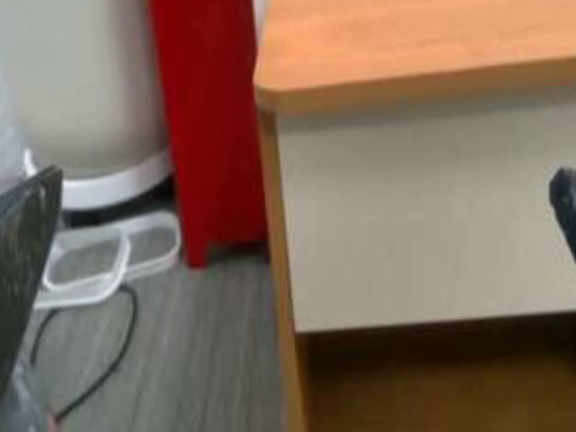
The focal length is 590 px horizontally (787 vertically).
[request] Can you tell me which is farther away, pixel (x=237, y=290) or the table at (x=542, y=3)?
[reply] Of pixel (x=237, y=290) and the table at (x=542, y=3), the one with the larger depth is pixel (x=237, y=290).
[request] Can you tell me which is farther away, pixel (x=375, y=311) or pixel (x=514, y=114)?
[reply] Of pixel (x=375, y=311) and pixel (x=514, y=114), the one with the larger depth is pixel (x=375, y=311).
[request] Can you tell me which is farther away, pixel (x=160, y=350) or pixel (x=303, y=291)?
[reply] Of pixel (x=160, y=350) and pixel (x=303, y=291), the one with the larger depth is pixel (x=160, y=350).
